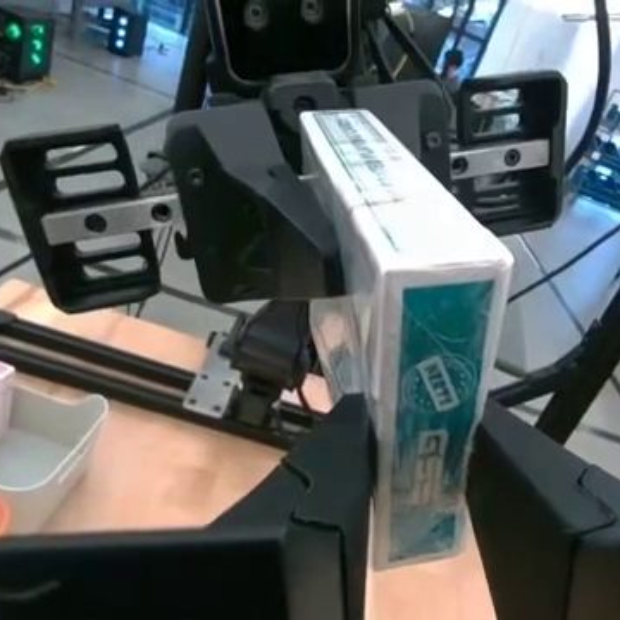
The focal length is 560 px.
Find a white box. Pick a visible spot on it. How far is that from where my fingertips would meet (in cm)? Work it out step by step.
Where the fingertips would meet: pixel (416, 414), depth ≈ 11.0 cm
White box: pixel (403, 334), depth ≈ 8.1 cm
Forward = object depth - fingertip depth = 8.1 - 11.0 = -2.9 cm
Right of the fingertips ≈ -0.4 cm
Down from the fingertips ≈ -1.6 cm
Total distance = √(forward² + right² + down²) = √((-2.9)² + (-0.4)² + (-1.6)²) = 3.3 cm
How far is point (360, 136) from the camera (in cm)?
12.7
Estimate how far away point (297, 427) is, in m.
0.719
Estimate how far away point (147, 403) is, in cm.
67.4
